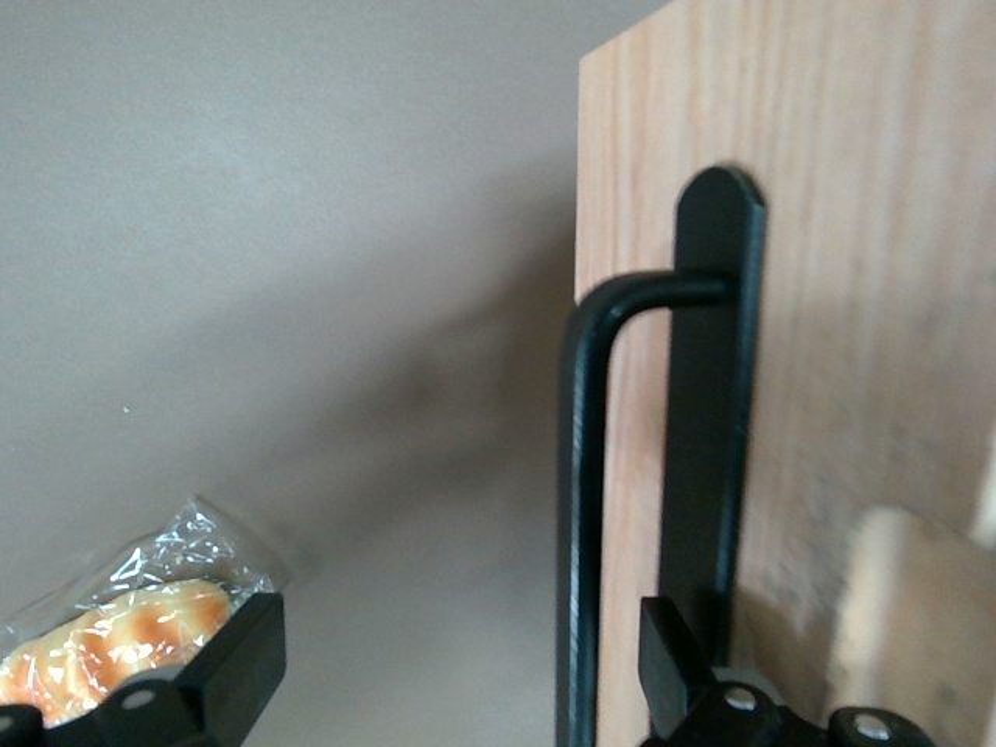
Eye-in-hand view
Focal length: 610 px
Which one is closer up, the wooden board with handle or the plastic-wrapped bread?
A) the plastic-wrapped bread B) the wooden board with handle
B
